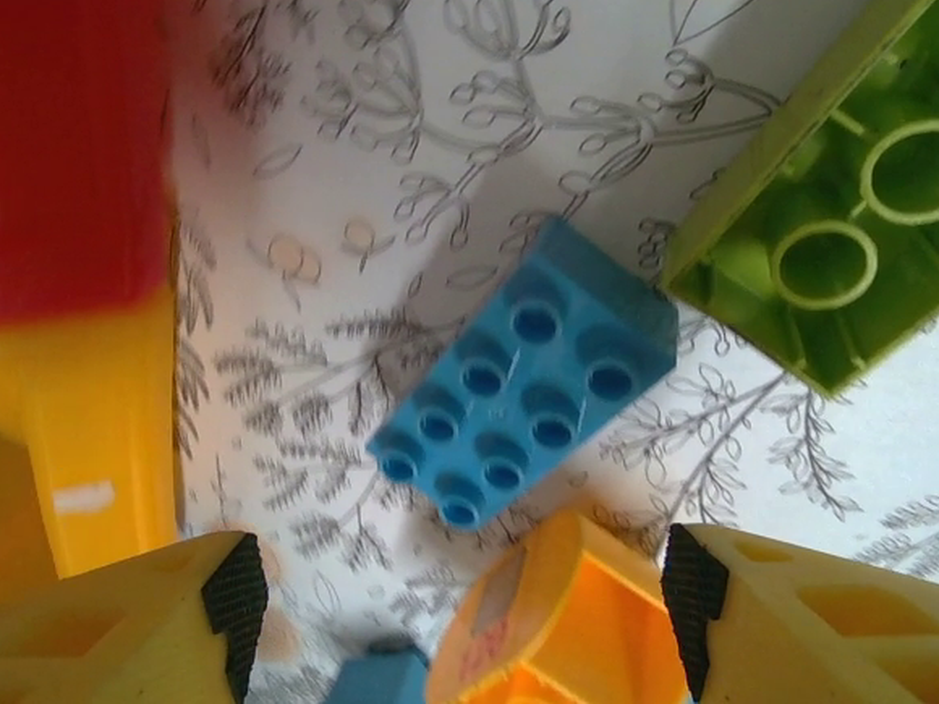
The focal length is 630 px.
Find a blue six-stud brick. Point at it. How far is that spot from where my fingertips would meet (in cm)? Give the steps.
Where the fingertips would meet: at (464, 555), depth ≈ 9.3 cm
Blue six-stud brick: at (525, 373), depth ≈ 11.6 cm
Forward = object depth − fingertip depth = 11.6 − 9.3 = 2.3 cm
Right of the fingertips ≈ 1.1 cm
Down from the fingertips ≈ -2.5 cm
Distance = √(forward² + right² + down²) = √(2.3² + 1.1² + (-2.5)²) = 3.6 cm
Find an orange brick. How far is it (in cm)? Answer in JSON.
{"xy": [590, 640], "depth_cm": 12.8}
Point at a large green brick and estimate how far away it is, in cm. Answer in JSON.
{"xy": [841, 243], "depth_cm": 9.0}
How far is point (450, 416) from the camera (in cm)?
12.1
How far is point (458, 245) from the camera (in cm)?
12.9
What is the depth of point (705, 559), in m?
0.08
